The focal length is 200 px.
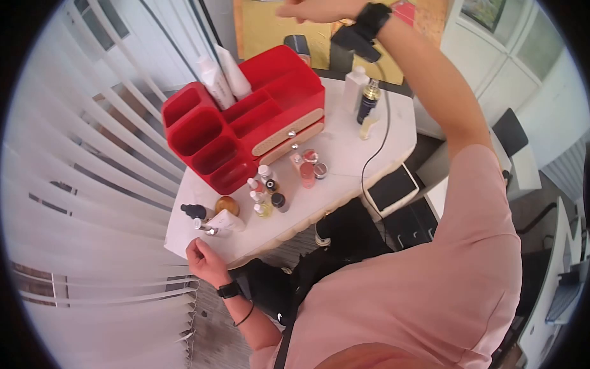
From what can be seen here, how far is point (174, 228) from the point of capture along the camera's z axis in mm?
500

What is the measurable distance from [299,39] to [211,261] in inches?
35.86

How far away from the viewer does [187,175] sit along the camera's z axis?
0.53 metres

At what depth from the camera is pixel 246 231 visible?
488 millimetres

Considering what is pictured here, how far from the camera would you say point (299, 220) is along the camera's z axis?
0.49 m

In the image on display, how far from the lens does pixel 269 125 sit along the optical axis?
0.46 meters

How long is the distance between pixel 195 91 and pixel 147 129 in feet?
1.45

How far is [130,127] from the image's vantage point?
550 mm

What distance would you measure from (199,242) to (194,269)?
0.07m

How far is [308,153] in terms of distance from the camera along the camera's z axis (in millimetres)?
503

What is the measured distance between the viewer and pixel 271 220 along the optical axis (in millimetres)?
493

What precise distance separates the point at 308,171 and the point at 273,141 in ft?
0.34

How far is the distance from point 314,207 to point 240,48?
0.85m

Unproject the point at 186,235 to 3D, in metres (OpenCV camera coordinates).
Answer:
(-0.327, 0.152, 0.509)

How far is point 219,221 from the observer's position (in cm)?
37.8

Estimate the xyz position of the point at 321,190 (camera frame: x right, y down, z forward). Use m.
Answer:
(0.068, 0.015, 0.503)

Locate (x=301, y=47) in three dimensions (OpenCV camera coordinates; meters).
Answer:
(0.026, -0.611, 0.718)
